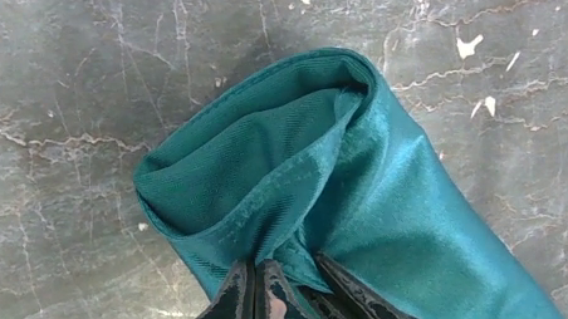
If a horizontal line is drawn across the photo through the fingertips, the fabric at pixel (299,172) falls above it.
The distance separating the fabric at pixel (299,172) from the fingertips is 3 cm.
